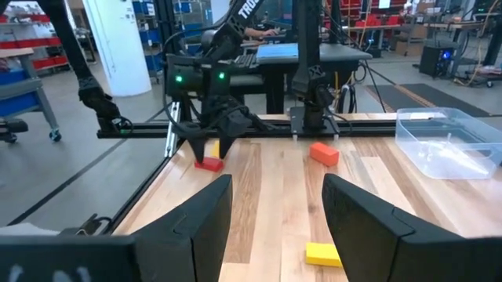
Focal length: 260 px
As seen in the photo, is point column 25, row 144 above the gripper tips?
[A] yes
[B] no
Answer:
A
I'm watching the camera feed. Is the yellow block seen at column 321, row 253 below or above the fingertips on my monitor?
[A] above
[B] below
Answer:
B
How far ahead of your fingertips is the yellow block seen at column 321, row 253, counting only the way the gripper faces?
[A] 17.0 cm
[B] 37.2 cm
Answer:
A
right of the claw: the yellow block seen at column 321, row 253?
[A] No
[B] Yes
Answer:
B
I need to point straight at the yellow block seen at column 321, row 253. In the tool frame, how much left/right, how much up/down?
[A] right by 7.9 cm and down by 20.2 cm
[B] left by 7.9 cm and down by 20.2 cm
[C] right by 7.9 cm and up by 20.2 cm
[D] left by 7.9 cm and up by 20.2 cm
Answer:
A
